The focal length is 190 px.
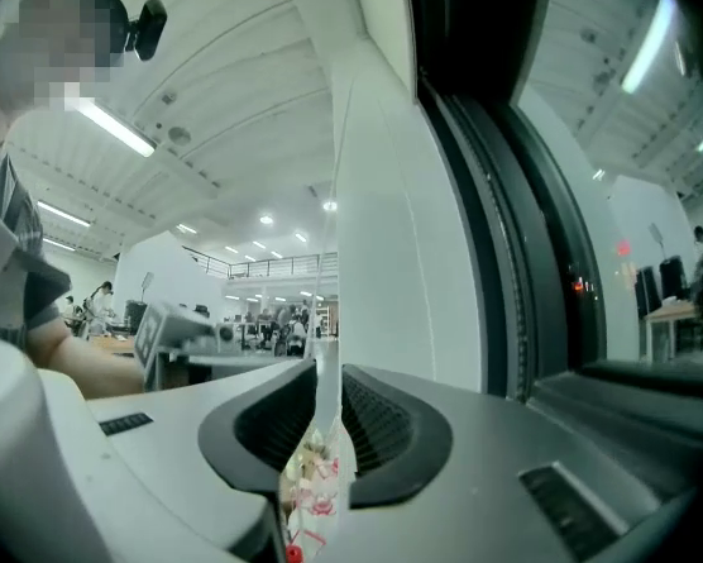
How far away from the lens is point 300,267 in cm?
396.9

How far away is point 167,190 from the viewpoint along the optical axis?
1.648 metres

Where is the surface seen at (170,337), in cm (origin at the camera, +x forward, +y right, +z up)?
(12.8, -16.4, -5.4)

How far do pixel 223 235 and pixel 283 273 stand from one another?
63.41 inches

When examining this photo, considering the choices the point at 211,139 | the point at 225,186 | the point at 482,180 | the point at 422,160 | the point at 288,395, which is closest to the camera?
the point at 288,395

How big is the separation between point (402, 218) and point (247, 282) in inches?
176.12

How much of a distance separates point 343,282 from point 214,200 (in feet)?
7.920

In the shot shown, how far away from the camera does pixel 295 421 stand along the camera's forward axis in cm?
7.3

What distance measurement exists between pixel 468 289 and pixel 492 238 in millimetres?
95

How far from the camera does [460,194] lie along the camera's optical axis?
315 millimetres

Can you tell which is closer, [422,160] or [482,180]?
[482,180]

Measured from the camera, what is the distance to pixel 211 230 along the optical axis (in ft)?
11.448

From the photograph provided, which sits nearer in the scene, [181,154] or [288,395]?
[288,395]

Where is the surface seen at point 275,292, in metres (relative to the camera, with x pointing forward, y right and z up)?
(4.146, -1.748, -0.273)

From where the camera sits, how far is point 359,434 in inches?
3.21

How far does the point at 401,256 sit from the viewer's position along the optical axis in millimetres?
337

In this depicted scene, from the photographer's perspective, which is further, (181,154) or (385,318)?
(181,154)

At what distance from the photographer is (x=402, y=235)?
1.123ft

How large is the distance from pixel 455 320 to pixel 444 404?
27.5 cm

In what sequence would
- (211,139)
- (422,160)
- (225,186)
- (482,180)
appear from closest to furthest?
(482,180) < (422,160) < (211,139) < (225,186)

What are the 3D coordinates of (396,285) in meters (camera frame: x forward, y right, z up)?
(0.331, 0.078, -0.007)

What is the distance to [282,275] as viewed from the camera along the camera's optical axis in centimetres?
402.2

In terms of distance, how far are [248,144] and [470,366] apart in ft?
6.862
